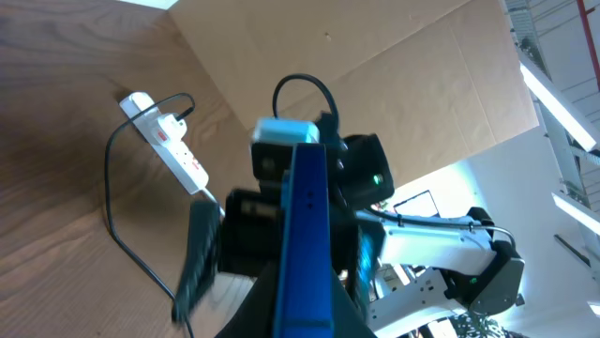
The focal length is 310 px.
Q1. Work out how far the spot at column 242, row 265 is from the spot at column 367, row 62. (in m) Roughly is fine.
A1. 0.76 m.

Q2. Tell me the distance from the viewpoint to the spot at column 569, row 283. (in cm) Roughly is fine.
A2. 416 cm.

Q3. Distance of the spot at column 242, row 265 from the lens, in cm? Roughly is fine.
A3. 24 cm.

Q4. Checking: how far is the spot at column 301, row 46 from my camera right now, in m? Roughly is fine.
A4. 0.85 m.

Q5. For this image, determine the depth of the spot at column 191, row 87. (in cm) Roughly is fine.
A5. 78 cm.

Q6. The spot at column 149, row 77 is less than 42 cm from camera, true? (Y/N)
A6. N.

